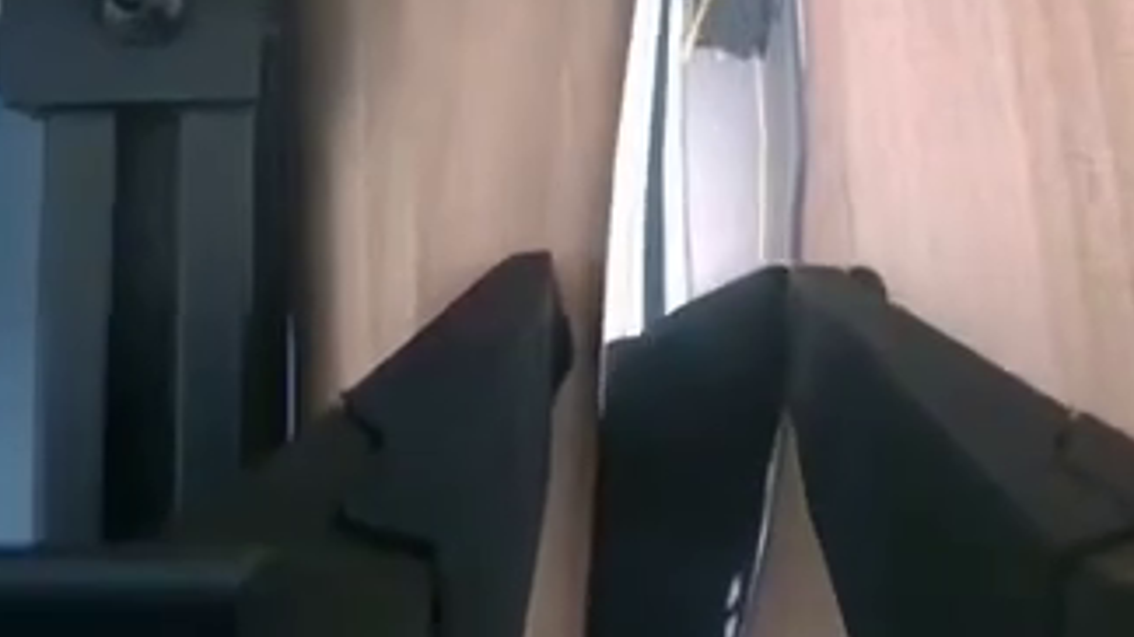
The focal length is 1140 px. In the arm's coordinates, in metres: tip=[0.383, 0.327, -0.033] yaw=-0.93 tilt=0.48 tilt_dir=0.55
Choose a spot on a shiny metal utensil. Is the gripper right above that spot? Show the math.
Shiny metal utensil: at (708, 183)
Spot straight below the gripper: (667, 354)
Error right in the image ≈ 0.003 m
Error up in the image ≈ 0.015 m
Image right, in the arm's axes = (cos(yaw), sin(yaw)) = (cos(-0.93), sin(-0.93)) = (0.598, -0.802)
Image up, in the arm's axes = (-sin(yaw), cos(yaw)) = (0.802, 0.598)
Move = error right × image right + error up × image up = 0.003 × (0.598, -0.802) + 0.015 × (0.802, 0.598) = (0.014, 0.007) m
Target = tip + move = (0.383, 0.327) + (0.014, 0.007) = (0.397, 0.334) m
Distance to move = √(0.014² + 0.007²) = 0.016 m
Lined up (within 0.02 m)? 0.016 < 0.02, so yes
